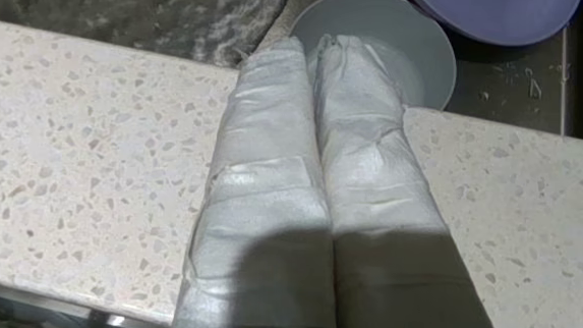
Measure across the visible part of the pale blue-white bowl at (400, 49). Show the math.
Real size ≈ 11.9 cm
Edge pixels: (309, 5), (456, 76)
Size in pixels = sqrt((456 - 309)^2 + (76 - 5)^2) = 163 px
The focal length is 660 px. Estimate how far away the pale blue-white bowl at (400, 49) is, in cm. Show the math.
Distance from the camera = focal length * real size / size in pixels = 660 * 11.9 / 163 = 48.2 cm
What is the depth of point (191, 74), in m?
0.261
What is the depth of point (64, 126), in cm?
25.1
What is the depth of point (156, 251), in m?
0.228
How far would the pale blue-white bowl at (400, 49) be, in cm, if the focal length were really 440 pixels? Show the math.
Distance from the camera = focal length * real size / size in pixels = 440 * 11.9 / 163 = 32.1 cm
